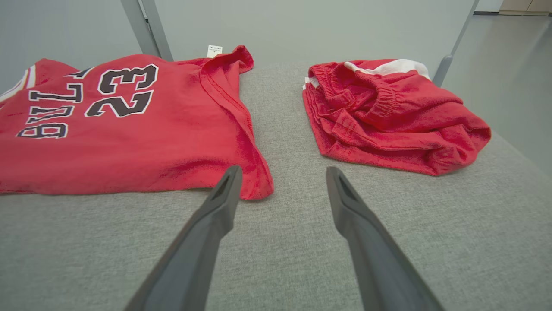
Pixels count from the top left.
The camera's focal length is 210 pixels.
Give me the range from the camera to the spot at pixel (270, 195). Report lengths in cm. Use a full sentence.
The spot at pixel (270, 195) is at a depth of 17 cm.
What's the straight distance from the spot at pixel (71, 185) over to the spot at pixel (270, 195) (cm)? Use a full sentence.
In the real scene, the spot at pixel (71, 185) and the spot at pixel (270, 195) are separated by 16 cm, point to point.
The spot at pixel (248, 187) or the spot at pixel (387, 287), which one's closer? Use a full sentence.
Between the spot at pixel (387, 287) and the spot at pixel (248, 187), the one more in the foreground is the spot at pixel (387, 287).
